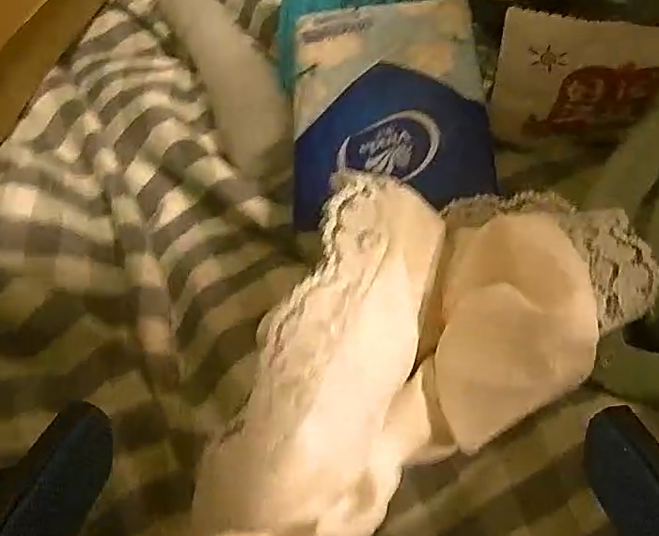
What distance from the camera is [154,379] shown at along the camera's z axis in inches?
6.01

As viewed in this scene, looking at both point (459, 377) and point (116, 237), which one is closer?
point (459, 377)

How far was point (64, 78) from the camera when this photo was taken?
0.678ft

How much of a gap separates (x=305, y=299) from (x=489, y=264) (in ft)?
0.122

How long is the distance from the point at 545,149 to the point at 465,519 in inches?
4.13

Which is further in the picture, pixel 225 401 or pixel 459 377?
pixel 225 401

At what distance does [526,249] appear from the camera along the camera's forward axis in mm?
109

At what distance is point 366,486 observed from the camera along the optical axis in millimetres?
107

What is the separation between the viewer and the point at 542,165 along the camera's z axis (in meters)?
0.159

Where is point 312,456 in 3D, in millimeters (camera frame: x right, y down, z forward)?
(-3, 34, 101)

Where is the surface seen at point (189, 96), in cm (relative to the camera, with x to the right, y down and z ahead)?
(-5.3, -6.4, 20.7)

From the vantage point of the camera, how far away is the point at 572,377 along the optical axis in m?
0.107

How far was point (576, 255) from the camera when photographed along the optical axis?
107 millimetres

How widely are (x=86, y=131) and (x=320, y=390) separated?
0.145m

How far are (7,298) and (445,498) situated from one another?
0.422 feet

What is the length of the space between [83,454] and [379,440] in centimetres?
5.7

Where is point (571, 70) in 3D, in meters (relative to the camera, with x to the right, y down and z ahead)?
(0.061, -0.050, 0.132)

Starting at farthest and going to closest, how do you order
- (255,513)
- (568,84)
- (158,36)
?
(158,36) → (568,84) → (255,513)

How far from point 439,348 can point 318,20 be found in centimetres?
10.7

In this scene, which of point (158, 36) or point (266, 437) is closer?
point (266, 437)

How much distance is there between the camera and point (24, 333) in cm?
14.7

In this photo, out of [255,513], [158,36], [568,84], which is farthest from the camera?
[158,36]

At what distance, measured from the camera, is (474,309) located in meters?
0.110
